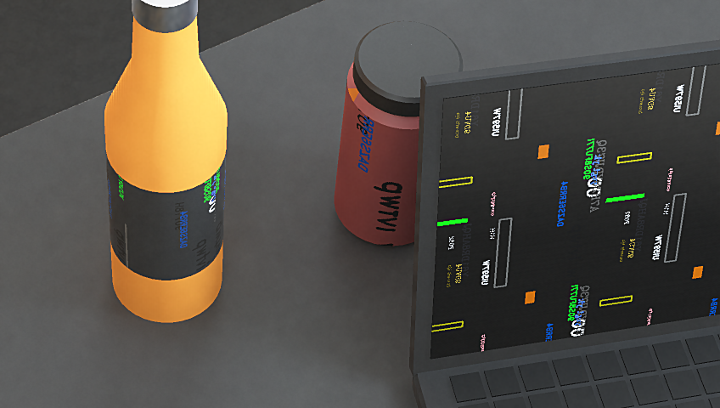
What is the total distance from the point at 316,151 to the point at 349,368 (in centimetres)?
14.9

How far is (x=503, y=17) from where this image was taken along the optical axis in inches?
45.22

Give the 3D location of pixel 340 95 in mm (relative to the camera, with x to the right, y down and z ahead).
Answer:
(-11, -65, 1099)

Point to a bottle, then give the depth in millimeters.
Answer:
[165,168], 886 millimeters

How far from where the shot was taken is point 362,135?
0.96 meters

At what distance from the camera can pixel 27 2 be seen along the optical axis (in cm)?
205.3

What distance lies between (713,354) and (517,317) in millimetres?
114

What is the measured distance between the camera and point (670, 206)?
942mm

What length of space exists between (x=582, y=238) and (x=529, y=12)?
0.25 m

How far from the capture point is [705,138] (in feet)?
3.02

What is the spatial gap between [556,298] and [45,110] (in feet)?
3.62

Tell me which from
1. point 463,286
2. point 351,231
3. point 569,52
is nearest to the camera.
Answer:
point 463,286

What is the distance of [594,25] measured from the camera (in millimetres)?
1151

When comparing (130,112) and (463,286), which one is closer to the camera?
(130,112)

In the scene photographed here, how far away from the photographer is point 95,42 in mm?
2026

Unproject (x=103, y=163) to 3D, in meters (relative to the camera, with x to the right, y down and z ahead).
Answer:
(-0.147, -0.023, 1.054)

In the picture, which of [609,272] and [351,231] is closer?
[609,272]

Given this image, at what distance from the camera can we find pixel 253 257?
102.3cm
